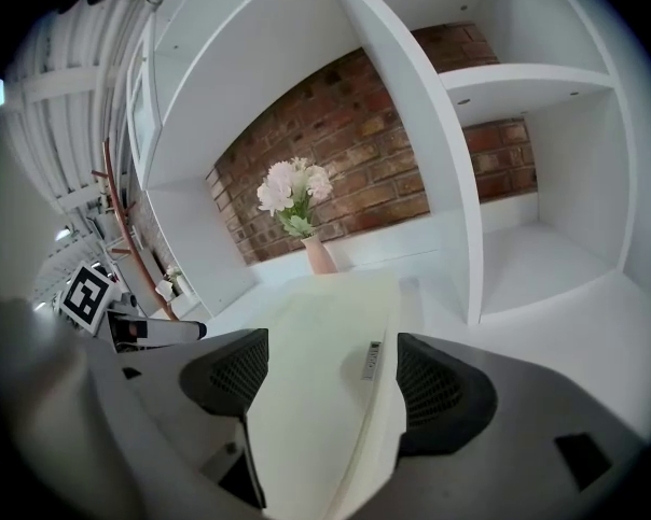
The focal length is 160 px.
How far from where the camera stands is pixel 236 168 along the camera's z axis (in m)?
0.550

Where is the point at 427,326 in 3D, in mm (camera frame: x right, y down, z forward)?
(134, 90, 187)

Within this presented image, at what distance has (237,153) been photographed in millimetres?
515

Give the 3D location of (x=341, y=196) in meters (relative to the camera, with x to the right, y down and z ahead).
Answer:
(0.045, -0.186, 0.455)

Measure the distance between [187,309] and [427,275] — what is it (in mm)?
1342

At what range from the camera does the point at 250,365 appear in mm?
70

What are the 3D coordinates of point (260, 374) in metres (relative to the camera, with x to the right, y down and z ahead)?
(-0.037, 0.065, 0.079)

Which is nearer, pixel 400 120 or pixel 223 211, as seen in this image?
pixel 400 120

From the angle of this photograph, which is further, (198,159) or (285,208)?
(198,159)

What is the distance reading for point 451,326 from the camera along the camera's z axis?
168mm

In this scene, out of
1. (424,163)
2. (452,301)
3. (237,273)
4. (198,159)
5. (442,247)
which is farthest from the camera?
(237,273)

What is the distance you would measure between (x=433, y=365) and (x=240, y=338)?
8.5 cm

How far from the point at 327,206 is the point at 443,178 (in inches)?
14.64

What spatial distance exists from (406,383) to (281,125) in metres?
0.617

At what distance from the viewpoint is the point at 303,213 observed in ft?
0.992

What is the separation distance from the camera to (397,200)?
0.399 meters

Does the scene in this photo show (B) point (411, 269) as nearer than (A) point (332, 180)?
Yes

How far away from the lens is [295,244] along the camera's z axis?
0.608 metres

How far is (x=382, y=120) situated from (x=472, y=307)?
0.441 metres

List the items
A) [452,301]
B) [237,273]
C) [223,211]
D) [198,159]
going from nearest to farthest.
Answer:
[452,301]
[198,159]
[237,273]
[223,211]

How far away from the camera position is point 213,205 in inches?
22.91

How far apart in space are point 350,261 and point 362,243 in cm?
6.2

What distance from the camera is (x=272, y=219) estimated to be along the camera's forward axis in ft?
1.955
